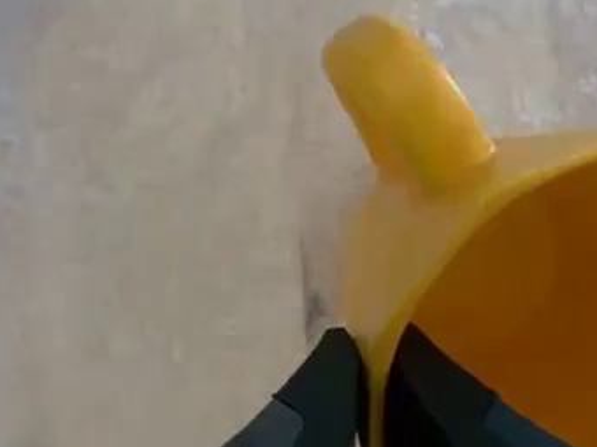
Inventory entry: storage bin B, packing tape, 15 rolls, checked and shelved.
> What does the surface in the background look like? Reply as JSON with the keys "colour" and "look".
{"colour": "pale beige-grey", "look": "worn and slightly mottled"}
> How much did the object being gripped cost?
The photo doesn't show what it cost, so I can't tell.
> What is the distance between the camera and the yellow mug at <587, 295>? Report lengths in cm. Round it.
About 14 centimeters.
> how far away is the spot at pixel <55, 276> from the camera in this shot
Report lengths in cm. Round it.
It's 20 centimeters away.
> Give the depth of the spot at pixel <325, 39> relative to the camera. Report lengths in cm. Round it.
I'd say 20 centimeters.
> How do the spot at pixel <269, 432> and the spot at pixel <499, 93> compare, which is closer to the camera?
The spot at pixel <269, 432> is nearer.
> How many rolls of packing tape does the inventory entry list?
15 rolls
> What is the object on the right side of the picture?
A yellow-orange mug or cup
